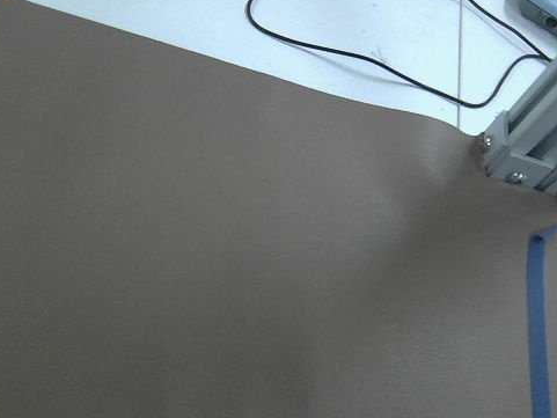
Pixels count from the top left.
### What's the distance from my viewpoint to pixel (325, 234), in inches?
About 10.5 in.

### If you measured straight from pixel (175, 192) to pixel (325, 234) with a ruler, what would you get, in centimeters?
About 7.6 cm.

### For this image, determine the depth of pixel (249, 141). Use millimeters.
About 286 mm.

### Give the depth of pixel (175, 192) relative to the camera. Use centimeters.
About 26.1 cm.

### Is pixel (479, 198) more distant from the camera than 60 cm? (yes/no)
No.

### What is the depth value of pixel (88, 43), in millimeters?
About 296 mm.

